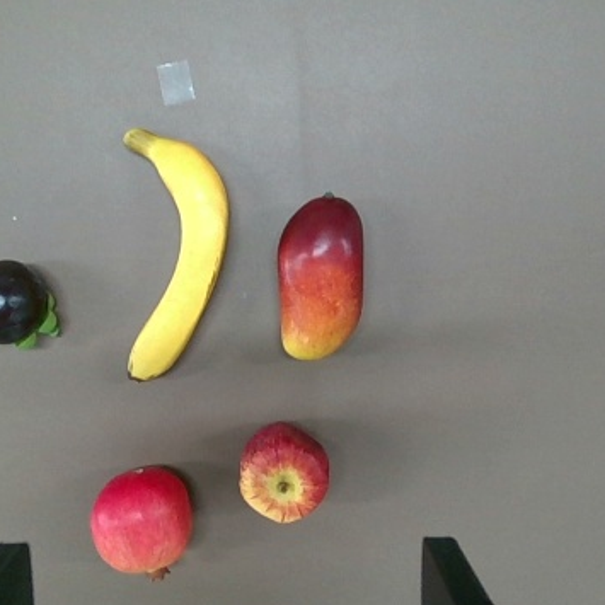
Q: Shifting the apple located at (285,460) which way, right or left in the camera view, would widen the horizontal gap between it and the banana?
A. right B. left
A: A
Q: If this photo were mirrored top-to-bottom, would the apple appear on the left or right of the banana?
A. right B. left
A: A
